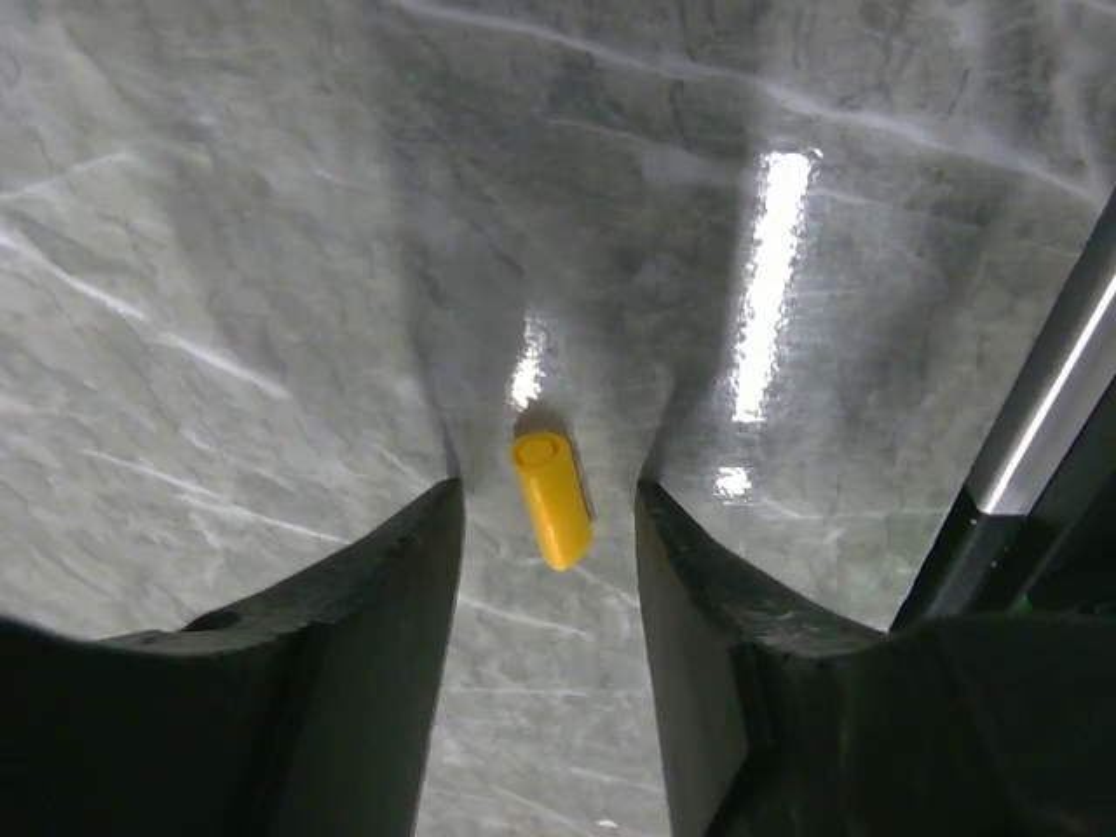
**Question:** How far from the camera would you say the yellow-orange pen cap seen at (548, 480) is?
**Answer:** 13.8 centimetres

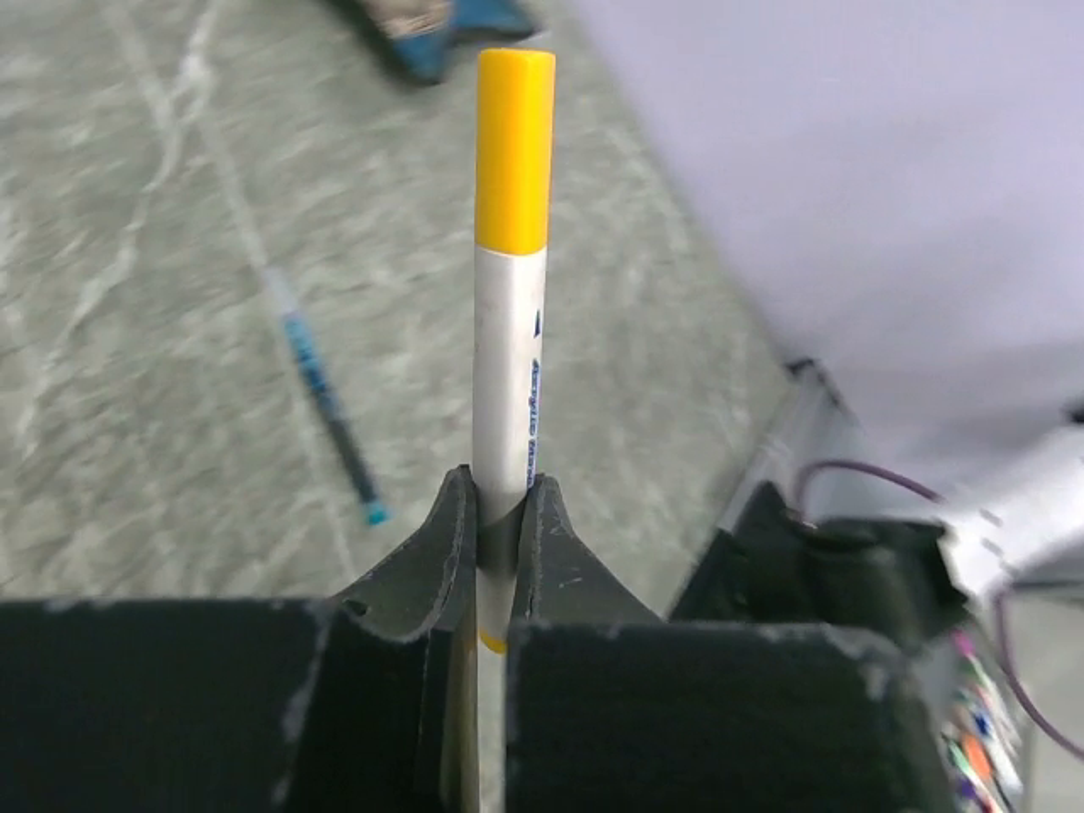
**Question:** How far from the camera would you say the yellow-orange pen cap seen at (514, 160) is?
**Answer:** 9.9 centimetres

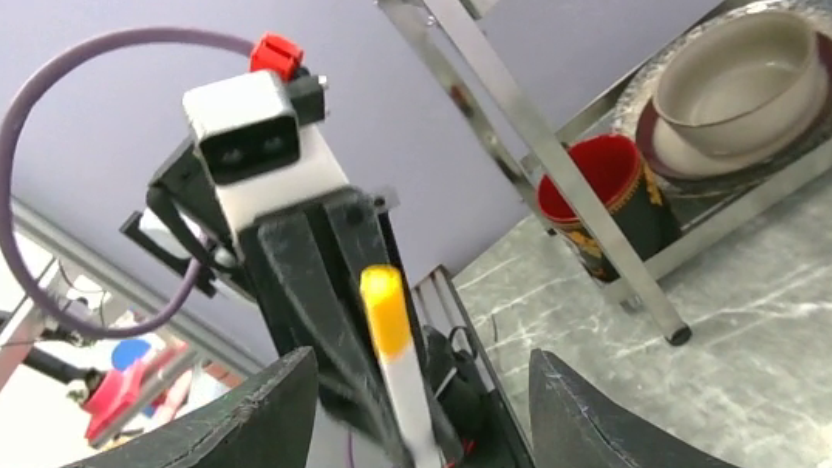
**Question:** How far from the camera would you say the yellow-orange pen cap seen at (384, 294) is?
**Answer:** 18.4 centimetres

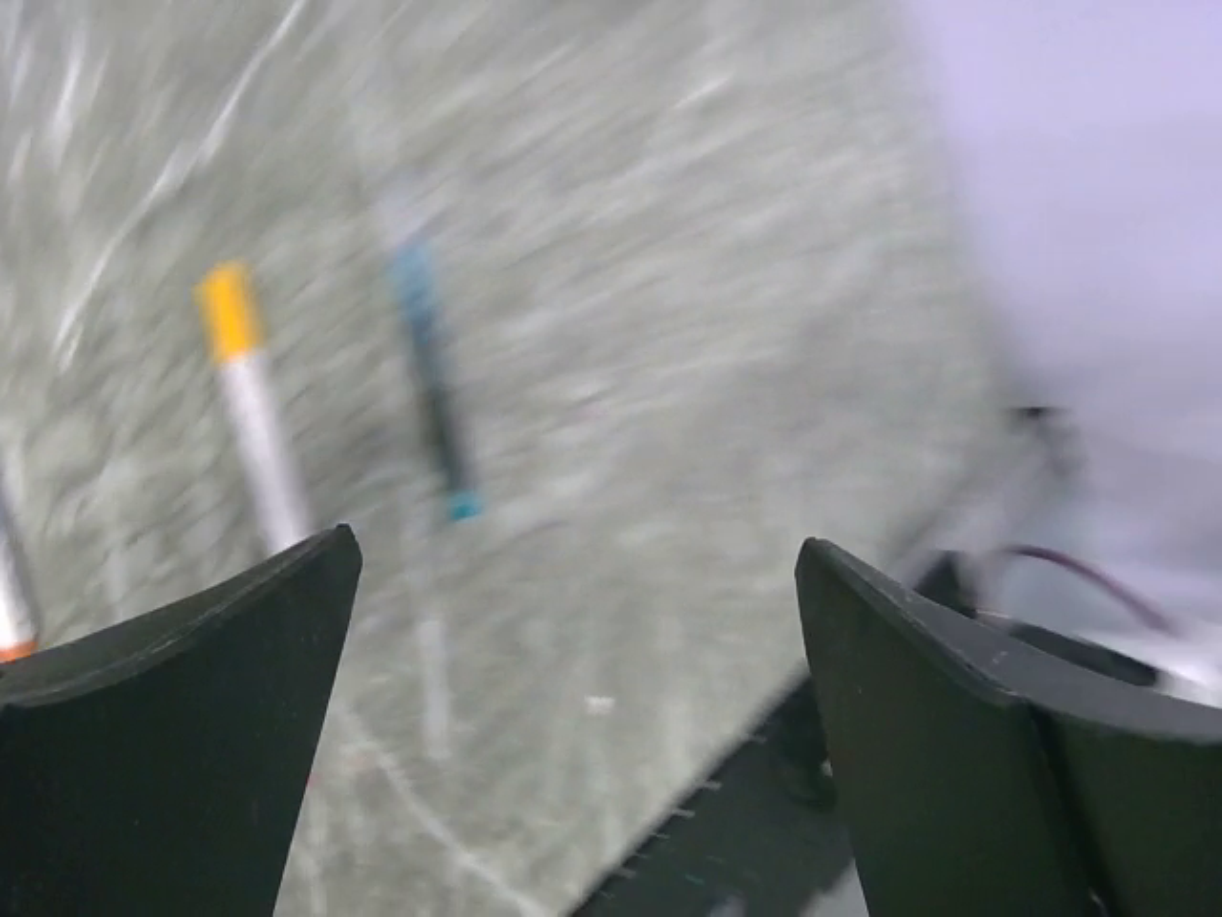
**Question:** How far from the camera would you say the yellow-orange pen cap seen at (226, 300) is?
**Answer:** 27.1 centimetres

